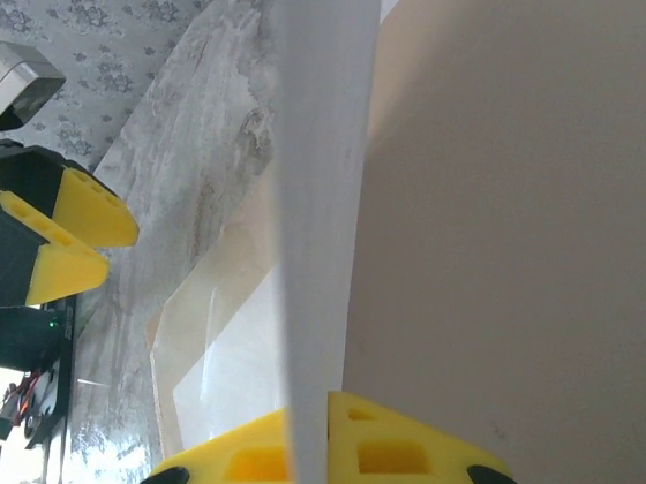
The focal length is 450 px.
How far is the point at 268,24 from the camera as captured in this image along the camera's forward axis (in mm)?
376

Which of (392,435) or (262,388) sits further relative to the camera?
(262,388)

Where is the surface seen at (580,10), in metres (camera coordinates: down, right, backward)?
(-0.085, 0.095, -0.166)

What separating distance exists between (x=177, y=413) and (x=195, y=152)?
21.7 cm

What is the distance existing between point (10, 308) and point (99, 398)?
0.156 metres

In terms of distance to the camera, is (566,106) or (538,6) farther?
(538,6)

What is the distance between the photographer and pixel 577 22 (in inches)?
6.50

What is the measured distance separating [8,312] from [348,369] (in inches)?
15.08

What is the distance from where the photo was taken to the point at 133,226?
0.308 m

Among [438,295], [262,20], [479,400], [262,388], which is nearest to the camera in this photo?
[479,400]

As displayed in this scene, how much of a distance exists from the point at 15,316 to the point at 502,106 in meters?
0.450

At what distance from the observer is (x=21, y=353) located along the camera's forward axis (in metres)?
0.416

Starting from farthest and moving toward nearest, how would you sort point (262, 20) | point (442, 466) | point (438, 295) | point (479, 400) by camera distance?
point (262, 20)
point (438, 295)
point (479, 400)
point (442, 466)

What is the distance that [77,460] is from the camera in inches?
12.92

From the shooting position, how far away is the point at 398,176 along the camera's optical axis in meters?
0.201

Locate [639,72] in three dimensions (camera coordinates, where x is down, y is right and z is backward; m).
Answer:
(-0.054, 0.100, -0.142)

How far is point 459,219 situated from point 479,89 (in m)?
0.059

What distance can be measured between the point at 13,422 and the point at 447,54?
48.9cm

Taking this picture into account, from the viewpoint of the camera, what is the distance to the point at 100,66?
23.55 inches

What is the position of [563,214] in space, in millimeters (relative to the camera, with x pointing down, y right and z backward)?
(-9, 76, -142)

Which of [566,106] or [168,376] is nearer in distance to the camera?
[566,106]

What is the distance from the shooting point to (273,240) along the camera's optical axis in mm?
251

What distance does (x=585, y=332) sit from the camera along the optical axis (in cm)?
12.5
